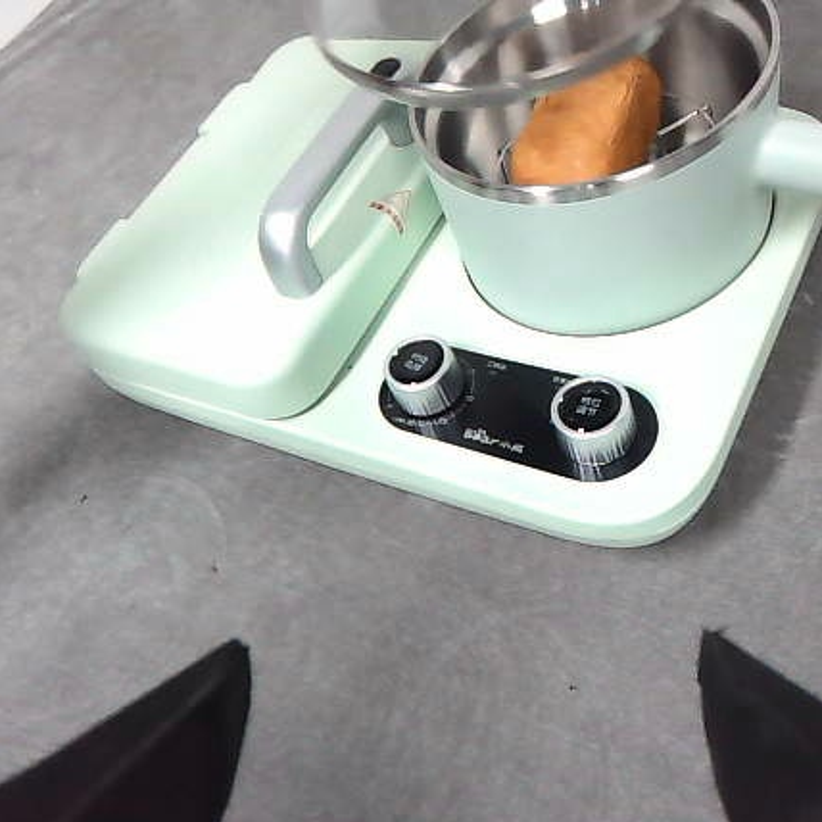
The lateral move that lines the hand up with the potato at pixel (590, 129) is 0.048 m right.
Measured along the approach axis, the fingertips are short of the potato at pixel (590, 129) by 0.277 m.
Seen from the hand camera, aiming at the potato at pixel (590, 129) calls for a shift up.
